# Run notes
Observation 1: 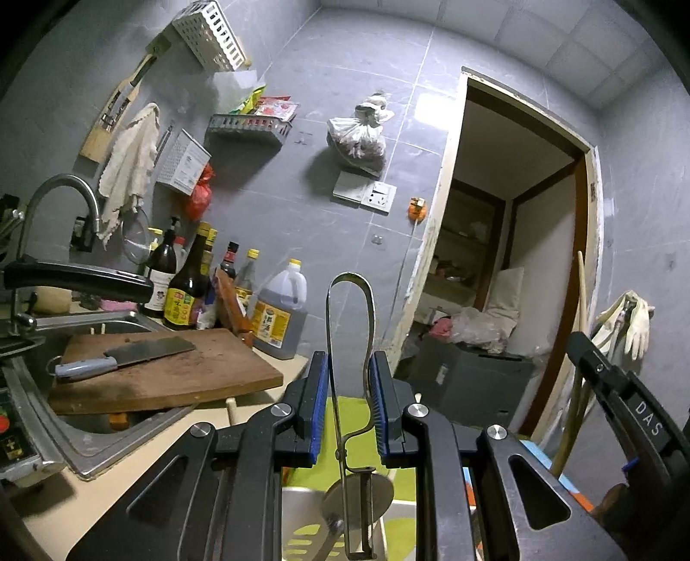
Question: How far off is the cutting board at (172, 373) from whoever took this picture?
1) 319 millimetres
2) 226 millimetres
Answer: 1

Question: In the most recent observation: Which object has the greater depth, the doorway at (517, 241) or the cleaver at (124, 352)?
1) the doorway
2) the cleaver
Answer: 1

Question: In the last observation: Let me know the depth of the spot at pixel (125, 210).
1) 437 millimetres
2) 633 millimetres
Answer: 1

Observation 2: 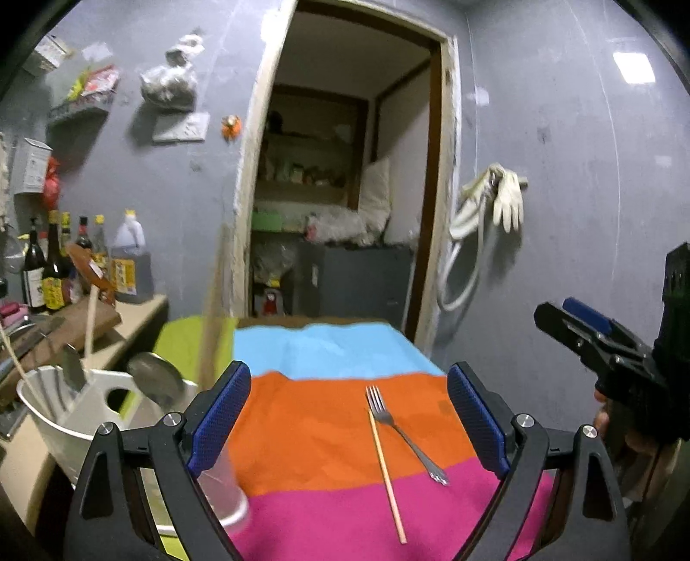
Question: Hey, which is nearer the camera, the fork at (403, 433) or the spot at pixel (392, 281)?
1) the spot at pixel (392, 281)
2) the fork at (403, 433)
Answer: 2

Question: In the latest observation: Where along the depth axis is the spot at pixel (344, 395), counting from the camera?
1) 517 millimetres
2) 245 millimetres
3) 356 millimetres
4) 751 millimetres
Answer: 3

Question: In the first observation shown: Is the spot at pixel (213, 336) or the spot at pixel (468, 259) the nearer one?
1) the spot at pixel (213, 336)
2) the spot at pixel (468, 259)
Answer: 1

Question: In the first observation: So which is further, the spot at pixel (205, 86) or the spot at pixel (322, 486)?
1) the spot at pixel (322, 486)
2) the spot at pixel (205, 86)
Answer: 2

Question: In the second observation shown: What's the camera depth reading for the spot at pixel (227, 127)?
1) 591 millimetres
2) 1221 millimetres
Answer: 1

